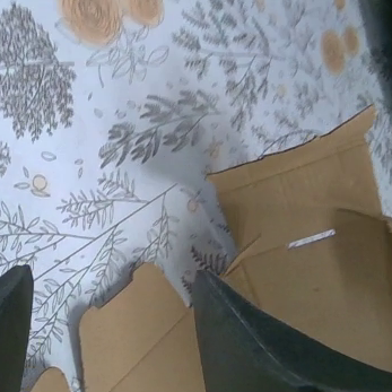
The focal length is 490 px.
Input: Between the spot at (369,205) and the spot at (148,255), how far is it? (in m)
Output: 0.134
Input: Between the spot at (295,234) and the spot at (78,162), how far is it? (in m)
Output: 0.140
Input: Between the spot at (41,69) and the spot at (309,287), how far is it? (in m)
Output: 0.206
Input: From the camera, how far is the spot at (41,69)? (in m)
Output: 0.232
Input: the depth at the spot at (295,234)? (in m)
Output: 0.306
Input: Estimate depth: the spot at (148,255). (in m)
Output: 0.275
